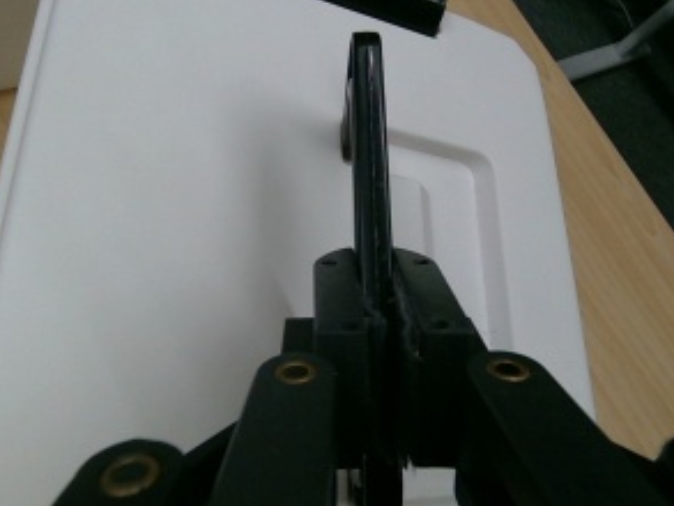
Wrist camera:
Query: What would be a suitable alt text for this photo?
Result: A black gripper holds a thin, dark object upright over a white plastic surface.
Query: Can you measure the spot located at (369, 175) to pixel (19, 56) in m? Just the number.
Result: 0.220
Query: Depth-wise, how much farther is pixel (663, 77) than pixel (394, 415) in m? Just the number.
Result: 1.512
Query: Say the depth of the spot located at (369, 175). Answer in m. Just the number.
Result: 0.106
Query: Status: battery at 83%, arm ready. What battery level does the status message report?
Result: 83%
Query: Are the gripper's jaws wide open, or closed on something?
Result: Closed on something
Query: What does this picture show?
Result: A black gripper with brass-coloured rings at its joints grasps a slim dark object above a white plastic panel with a recessed outline, resting on a wooden surface.
